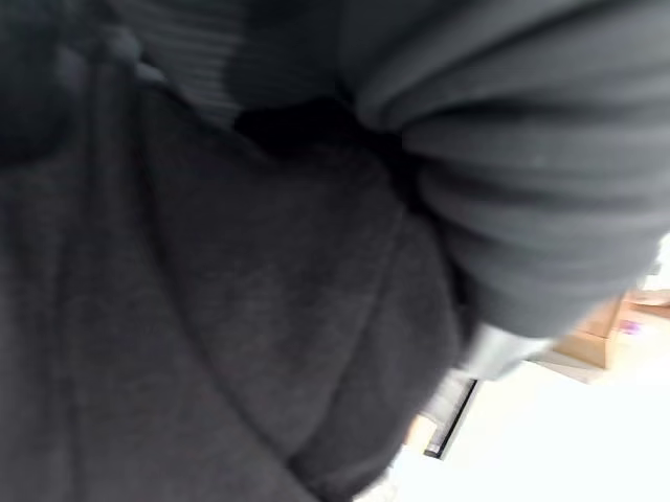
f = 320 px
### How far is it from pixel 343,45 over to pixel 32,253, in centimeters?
Approx. 7.9 cm.

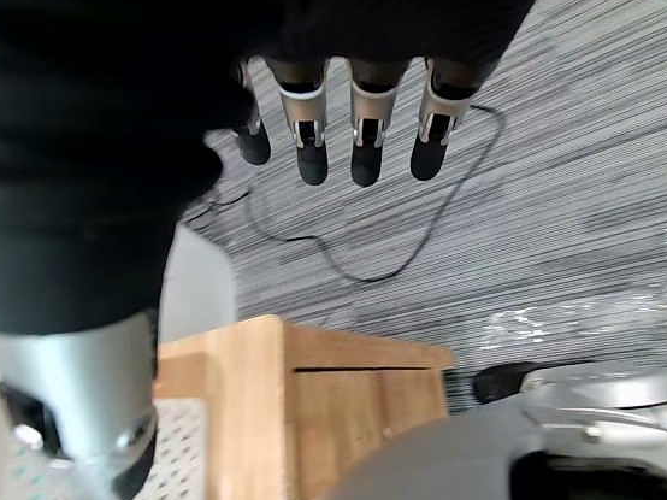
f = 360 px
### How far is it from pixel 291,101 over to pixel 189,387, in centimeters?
Approx. 27.0 cm.

